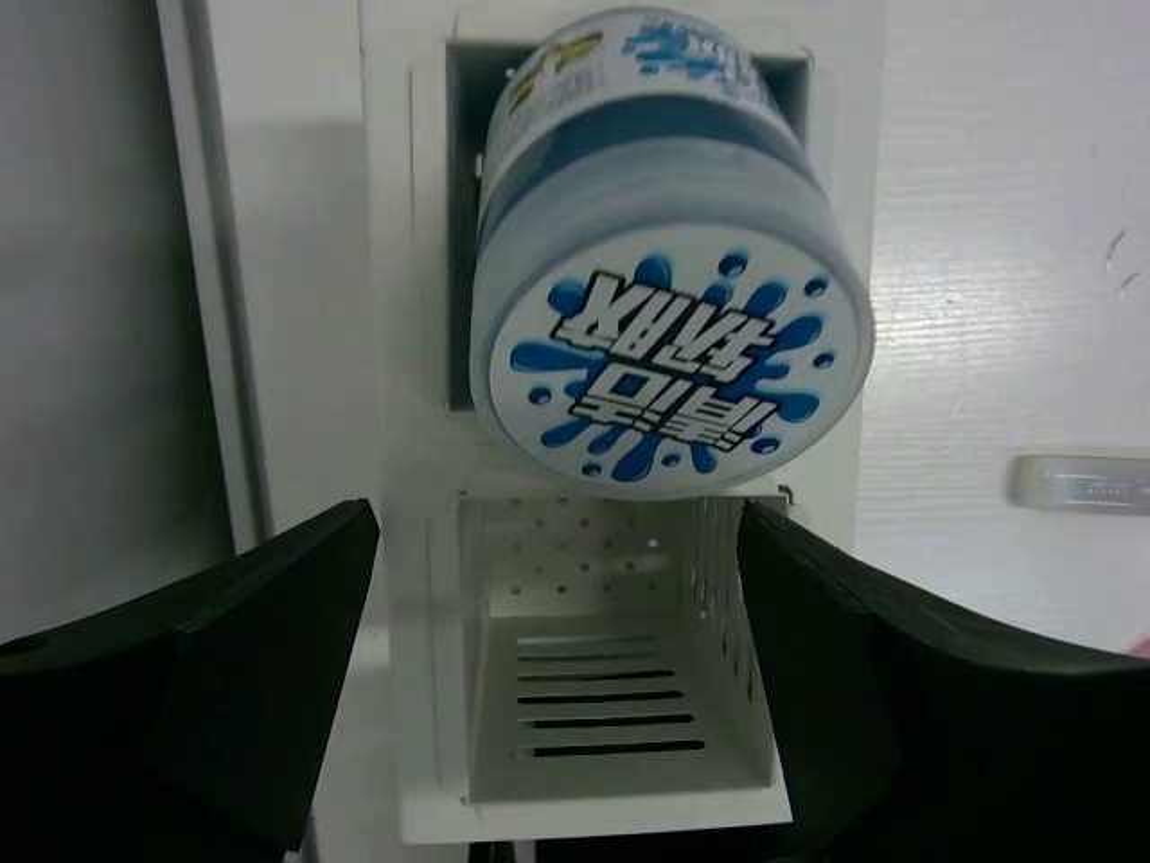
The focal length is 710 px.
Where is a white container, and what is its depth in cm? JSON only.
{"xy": [672, 324], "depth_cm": 10.3}
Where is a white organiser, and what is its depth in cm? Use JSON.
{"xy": [581, 696], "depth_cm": 20.9}
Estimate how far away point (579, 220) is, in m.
0.097
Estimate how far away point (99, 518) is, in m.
0.303
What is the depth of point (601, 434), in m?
0.117
